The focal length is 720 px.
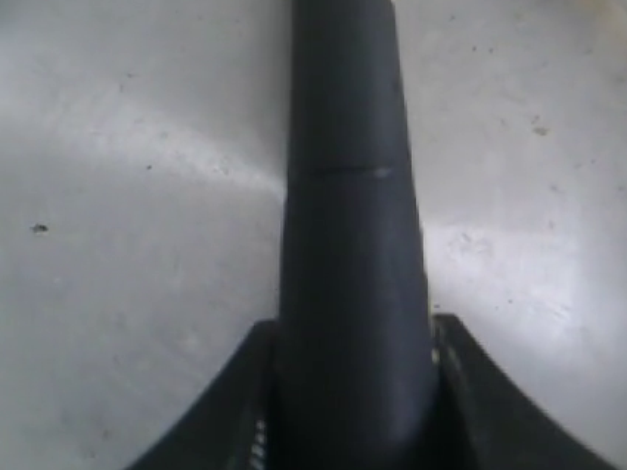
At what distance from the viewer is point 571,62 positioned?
178 millimetres

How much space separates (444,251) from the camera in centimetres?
16.4

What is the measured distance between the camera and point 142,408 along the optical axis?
14.9 cm

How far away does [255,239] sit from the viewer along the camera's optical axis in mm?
162

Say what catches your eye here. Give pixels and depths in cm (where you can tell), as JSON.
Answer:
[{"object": "handle", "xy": [350, 177]}, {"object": "plate", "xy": [98, 223], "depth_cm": 16.1}]

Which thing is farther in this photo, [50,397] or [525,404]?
[50,397]

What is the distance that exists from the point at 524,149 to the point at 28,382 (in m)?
0.120

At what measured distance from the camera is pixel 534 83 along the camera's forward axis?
179 millimetres

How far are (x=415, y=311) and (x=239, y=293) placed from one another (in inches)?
2.76

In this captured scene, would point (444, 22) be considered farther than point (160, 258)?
Yes

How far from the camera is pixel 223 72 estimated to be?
176 millimetres

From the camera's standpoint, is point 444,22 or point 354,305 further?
point 444,22

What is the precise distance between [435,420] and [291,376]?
0.019m

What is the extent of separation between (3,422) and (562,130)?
0.137m

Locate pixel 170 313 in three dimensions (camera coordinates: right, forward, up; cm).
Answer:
(-3.0, 15.6, -1.6)

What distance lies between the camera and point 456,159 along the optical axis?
0.172m

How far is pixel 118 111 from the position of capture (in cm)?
17.0

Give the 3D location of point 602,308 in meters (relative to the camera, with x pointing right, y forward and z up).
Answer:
(0.063, 0.158, -0.016)
